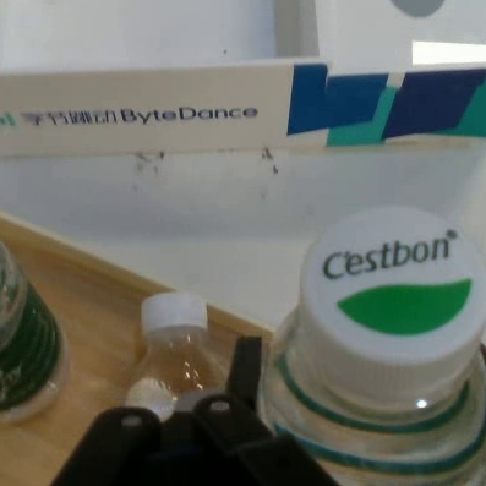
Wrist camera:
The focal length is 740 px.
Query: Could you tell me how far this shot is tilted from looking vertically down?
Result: 23°
